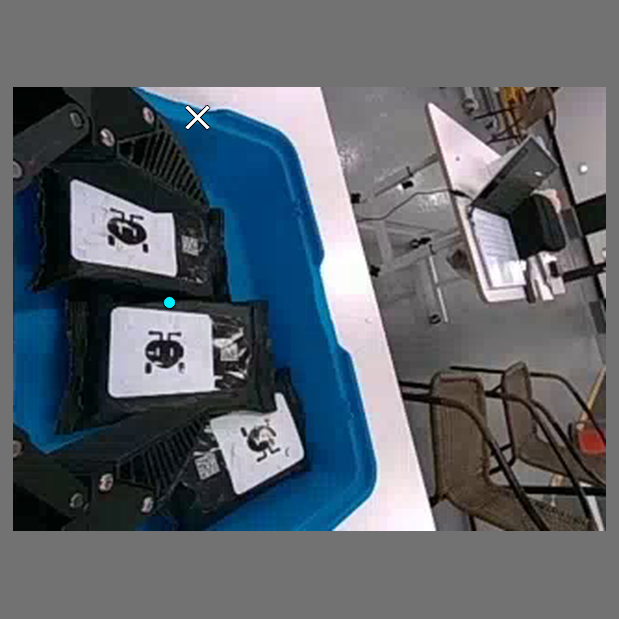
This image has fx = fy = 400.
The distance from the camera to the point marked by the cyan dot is eleven inches.
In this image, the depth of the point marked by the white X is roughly twelve inches.
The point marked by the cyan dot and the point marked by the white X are six inches apart.
